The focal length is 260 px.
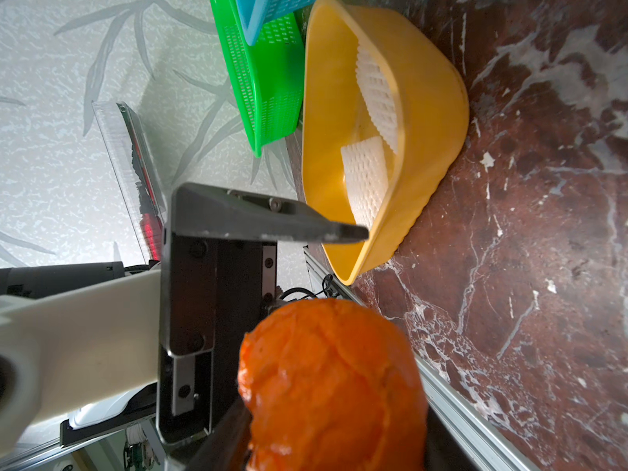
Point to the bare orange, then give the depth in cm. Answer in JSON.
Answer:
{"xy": [331, 383], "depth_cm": 6.2}

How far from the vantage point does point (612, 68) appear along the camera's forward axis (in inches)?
4.15

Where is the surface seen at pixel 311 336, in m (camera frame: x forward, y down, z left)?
(0.071, 0.025, 0.000)

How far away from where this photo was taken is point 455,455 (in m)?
0.063

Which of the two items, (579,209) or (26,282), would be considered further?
(26,282)

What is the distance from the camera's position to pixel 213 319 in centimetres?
13.0

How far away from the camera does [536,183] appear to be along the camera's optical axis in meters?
0.145

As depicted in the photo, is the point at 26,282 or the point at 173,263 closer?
the point at 173,263

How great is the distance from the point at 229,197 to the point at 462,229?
0.590ft

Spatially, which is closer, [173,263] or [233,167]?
[173,263]

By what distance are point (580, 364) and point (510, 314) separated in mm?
43

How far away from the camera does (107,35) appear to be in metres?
0.612

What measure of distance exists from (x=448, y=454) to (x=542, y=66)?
0.168 m

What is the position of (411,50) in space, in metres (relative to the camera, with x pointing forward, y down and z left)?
(0.159, -0.106, -0.060)

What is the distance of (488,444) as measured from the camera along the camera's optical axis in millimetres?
239

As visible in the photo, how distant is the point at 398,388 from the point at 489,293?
0.172 m

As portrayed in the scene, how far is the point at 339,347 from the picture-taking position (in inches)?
2.62

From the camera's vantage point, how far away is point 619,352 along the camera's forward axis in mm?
127
